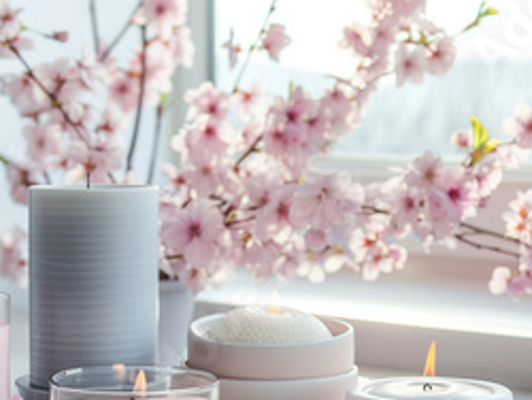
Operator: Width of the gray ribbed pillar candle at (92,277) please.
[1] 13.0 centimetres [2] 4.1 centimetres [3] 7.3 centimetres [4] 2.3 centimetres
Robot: 3
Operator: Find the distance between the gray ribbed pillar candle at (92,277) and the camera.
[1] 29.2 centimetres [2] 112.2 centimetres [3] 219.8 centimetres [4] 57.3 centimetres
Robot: 2
